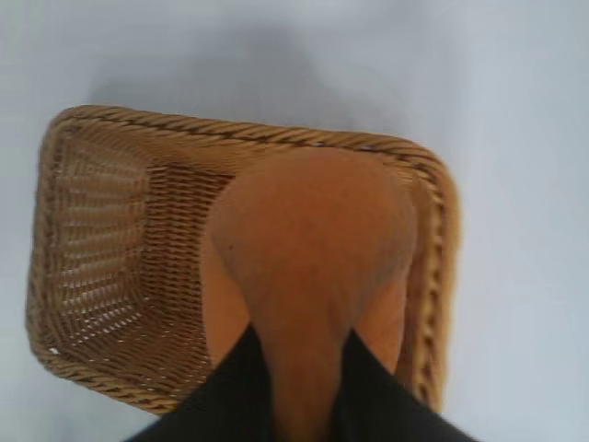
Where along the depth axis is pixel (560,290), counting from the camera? Approximately 11.6 in.
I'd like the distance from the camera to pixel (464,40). Approximately 12.5 in.
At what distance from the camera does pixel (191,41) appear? Approximately 15.2 in.
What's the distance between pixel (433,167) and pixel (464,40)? Approximately 5.3 in.
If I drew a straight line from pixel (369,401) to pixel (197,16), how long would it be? Approximately 14.8 in.
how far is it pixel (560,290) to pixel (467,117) Approximately 4.9 in.
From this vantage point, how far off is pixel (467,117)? Approximately 12.4 in.
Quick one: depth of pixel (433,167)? Approximately 9.2 in.
